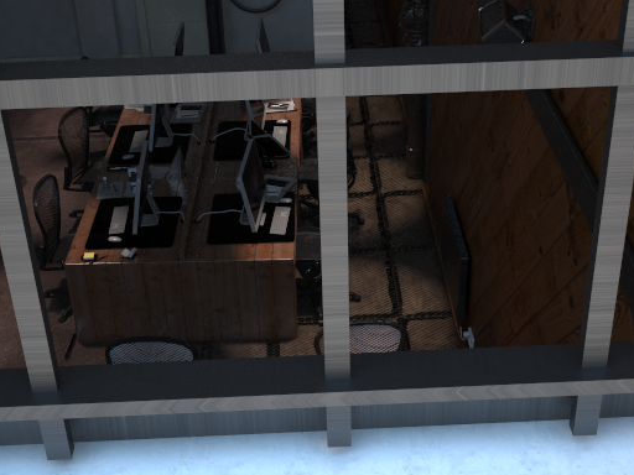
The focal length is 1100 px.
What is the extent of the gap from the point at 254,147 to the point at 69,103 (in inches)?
262

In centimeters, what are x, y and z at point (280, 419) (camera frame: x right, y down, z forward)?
(-9, 47, 281)

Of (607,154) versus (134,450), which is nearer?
(607,154)

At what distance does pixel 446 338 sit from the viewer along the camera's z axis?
864 centimetres

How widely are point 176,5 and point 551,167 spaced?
359 inches

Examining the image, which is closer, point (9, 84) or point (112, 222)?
point (9, 84)

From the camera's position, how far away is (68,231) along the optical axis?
33.8 ft

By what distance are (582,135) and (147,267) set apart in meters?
4.33

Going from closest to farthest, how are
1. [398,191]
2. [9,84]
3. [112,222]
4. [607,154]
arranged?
[9,84] → [607,154] → [112,222] → [398,191]

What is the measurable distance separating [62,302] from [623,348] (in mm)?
7174

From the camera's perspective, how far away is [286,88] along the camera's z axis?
2.23 m

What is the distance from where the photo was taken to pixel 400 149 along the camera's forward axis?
1167 cm

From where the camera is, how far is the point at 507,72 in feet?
7.30

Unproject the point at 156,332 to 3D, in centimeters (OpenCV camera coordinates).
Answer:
(-127, 75, 866)

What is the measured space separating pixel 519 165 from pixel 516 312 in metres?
0.88

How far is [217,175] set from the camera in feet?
31.5

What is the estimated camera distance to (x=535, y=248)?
19.4 feet

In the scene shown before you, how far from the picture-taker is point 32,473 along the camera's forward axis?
8.95 ft

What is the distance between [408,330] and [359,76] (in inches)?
261

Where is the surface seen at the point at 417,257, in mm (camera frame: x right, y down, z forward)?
(893, 183, 9715)

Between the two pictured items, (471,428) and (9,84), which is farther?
(471,428)

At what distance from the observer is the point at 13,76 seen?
7.29ft

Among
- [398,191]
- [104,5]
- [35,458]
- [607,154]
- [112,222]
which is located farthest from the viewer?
[104,5]
